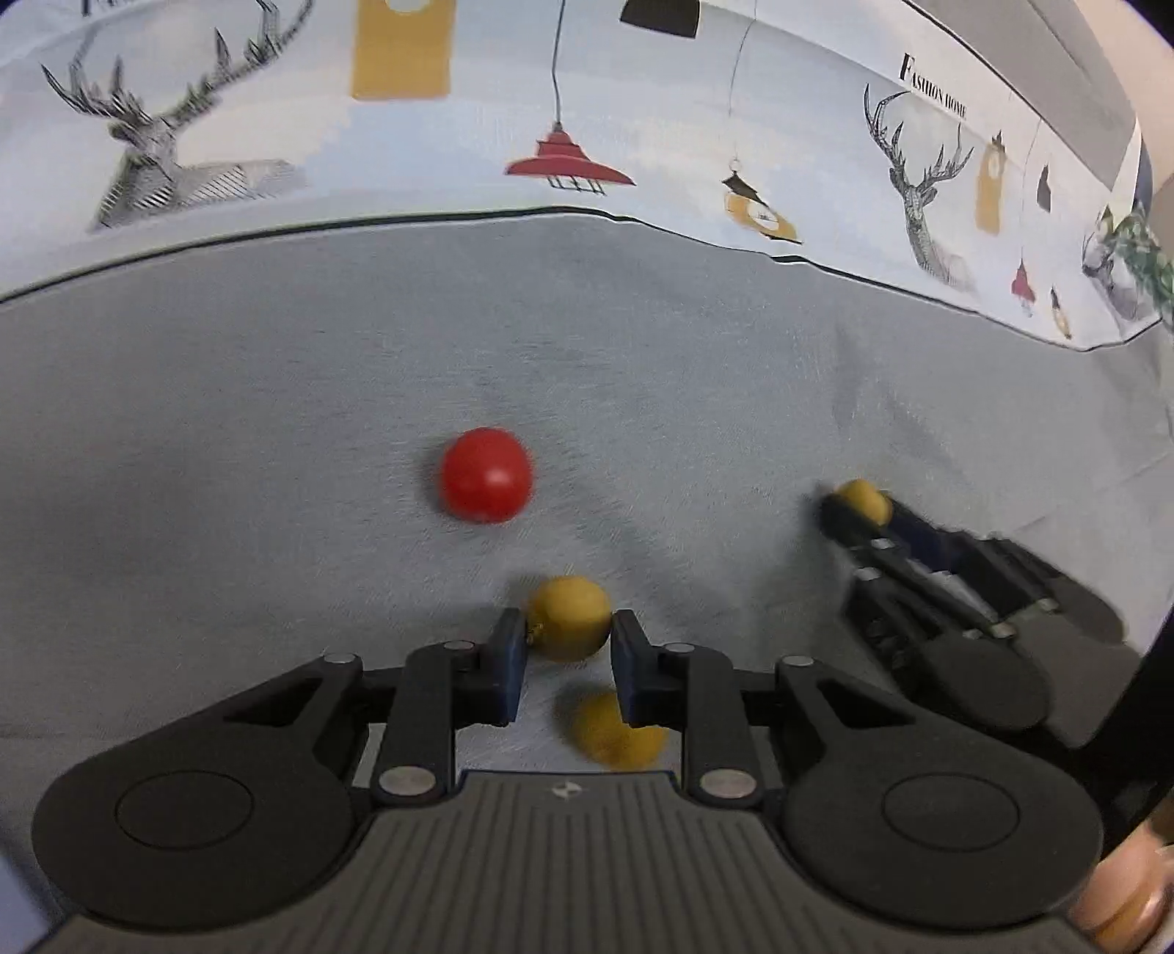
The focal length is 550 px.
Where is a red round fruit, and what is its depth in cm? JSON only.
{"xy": [486, 475], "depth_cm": 16.4}
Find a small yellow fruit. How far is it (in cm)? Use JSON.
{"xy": [569, 615], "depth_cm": 14.2}
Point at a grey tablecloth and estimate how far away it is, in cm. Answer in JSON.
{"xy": [294, 440], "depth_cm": 16.8}
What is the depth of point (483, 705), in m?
0.096
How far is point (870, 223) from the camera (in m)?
0.374
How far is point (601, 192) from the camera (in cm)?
27.3
